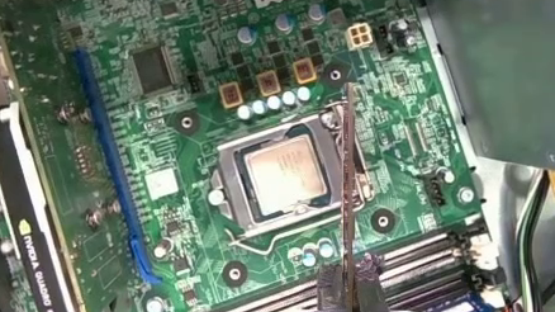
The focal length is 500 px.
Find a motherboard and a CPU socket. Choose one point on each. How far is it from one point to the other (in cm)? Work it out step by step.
Motherboard: pixel (137, 132), depth ≈ 23.7 cm
CPU socket: pixel (278, 174), depth ≈ 23.5 cm
Difference across the image ≈ 7.0 cm
Depth difference = 23.7 − 23.5 = 0.2 cm
Straight-line distance = √(difference across the image² + depth difference²) = √(7.0² + 0.2²) = 7.0 cm
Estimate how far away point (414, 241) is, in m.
0.245
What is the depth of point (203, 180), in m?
0.239
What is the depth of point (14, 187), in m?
0.164
